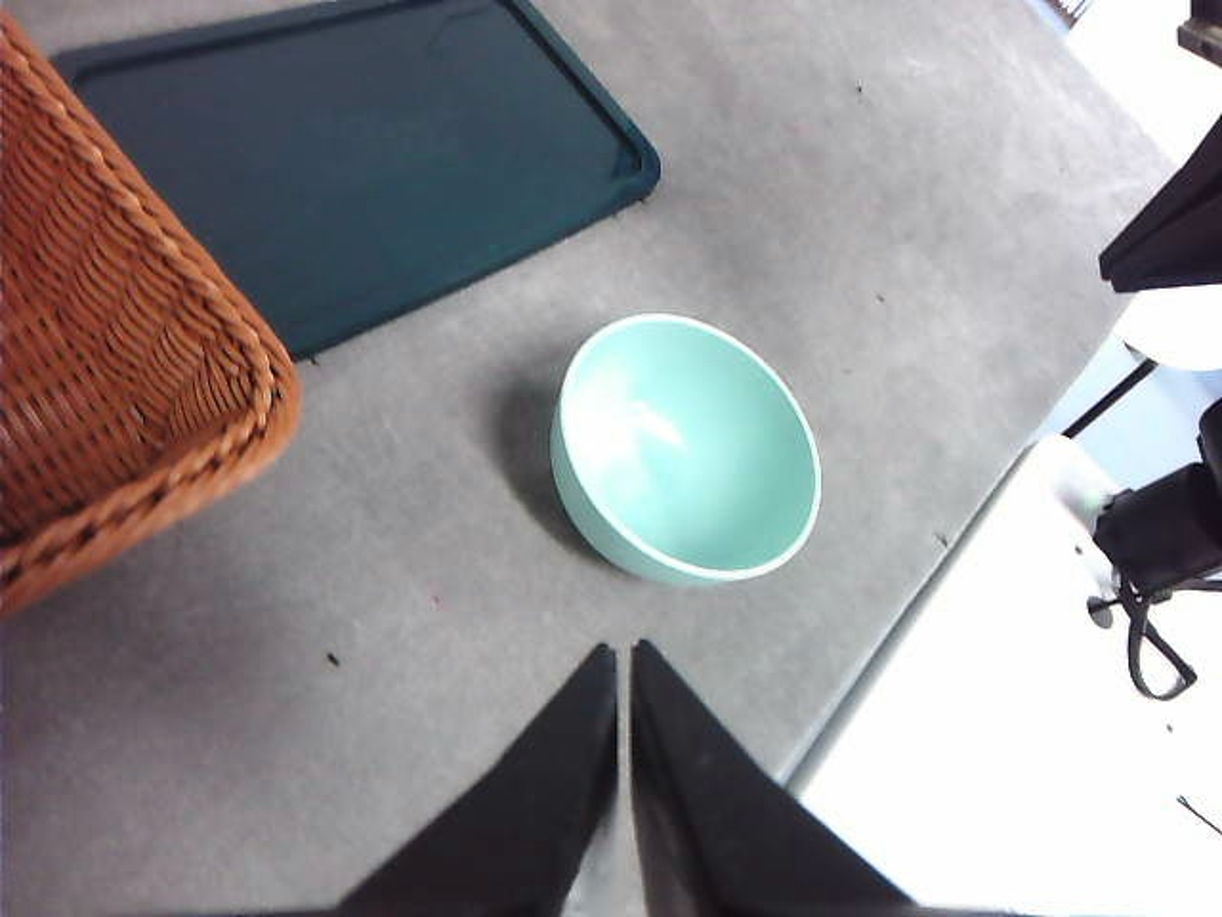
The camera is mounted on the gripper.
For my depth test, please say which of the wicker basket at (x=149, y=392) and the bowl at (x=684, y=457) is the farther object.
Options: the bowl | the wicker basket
the bowl
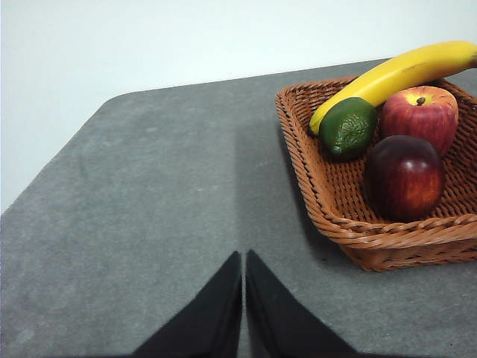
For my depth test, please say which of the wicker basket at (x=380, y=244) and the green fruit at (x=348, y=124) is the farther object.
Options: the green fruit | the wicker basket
the green fruit
